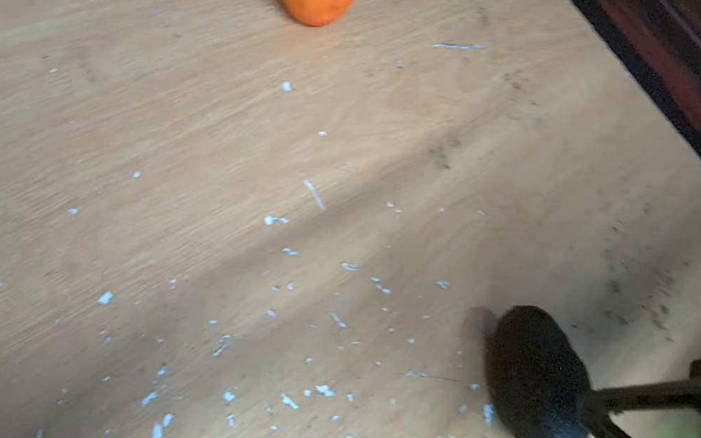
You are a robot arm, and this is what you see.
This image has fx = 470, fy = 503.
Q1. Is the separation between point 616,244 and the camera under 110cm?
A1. yes

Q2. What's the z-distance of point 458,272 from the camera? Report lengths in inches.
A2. 14.7

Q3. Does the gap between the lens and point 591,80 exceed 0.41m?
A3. yes

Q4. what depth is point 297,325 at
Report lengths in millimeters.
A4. 300

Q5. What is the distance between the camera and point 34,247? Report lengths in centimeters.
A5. 24.8

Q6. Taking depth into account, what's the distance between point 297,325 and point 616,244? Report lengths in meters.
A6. 0.305

